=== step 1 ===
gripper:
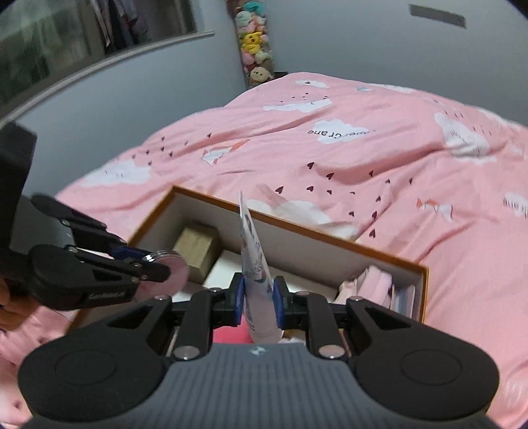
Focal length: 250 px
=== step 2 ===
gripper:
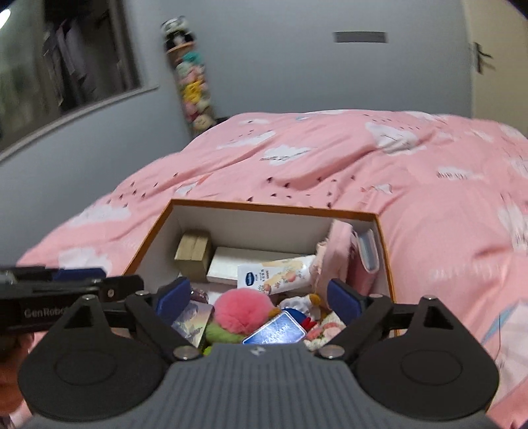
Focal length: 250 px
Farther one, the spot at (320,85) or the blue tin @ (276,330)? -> The spot at (320,85) sits farther back.
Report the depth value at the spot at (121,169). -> Roughly 152.4 cm.
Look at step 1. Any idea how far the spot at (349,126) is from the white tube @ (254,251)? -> 55.1 cm or so.
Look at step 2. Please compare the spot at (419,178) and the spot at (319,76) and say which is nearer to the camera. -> The spot at (419,178) is nearer.
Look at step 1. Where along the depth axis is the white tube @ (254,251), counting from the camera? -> The depth is 13.1 cm.
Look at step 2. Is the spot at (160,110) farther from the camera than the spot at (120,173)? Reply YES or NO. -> YES
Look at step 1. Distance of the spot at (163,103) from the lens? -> It's about 143.5 cm away.
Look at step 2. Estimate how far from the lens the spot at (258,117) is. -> 124.8 cm.
